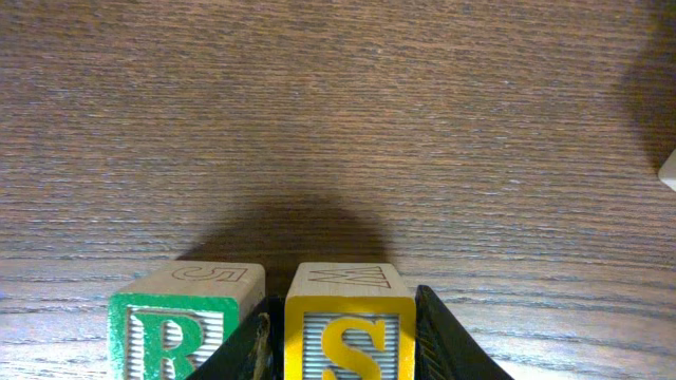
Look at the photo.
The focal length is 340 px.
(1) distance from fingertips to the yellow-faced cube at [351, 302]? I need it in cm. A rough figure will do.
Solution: Around 2 centimetres
